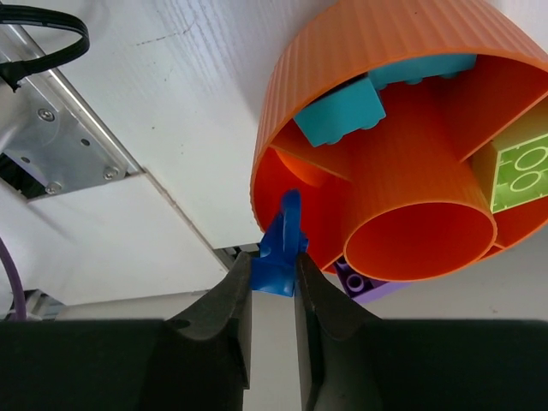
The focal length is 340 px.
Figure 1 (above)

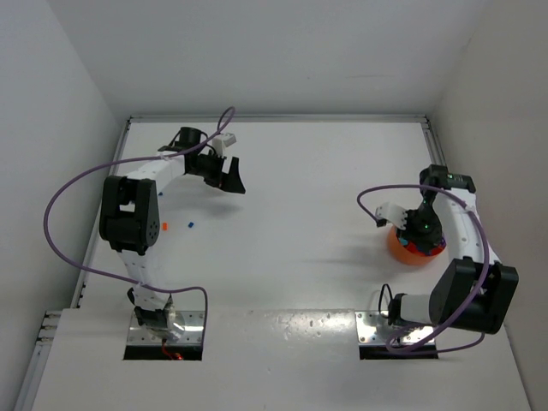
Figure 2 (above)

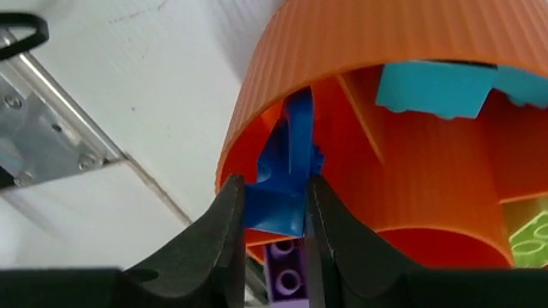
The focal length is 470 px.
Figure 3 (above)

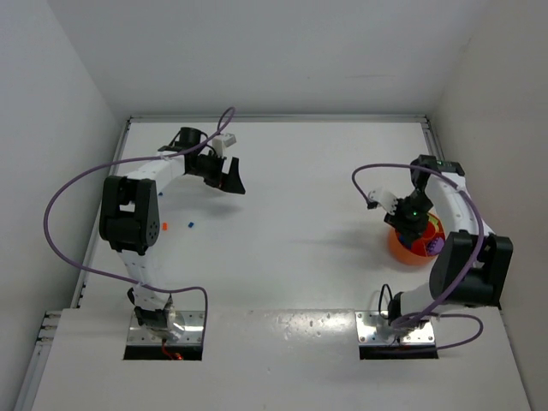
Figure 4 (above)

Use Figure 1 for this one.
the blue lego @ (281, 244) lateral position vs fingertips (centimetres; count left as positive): -0.3
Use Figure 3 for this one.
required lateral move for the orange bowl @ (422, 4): right
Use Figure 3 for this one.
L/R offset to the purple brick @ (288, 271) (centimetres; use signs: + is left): -0.4
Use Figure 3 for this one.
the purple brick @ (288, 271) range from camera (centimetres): 16.9
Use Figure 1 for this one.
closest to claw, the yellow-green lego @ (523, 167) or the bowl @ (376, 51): bowl
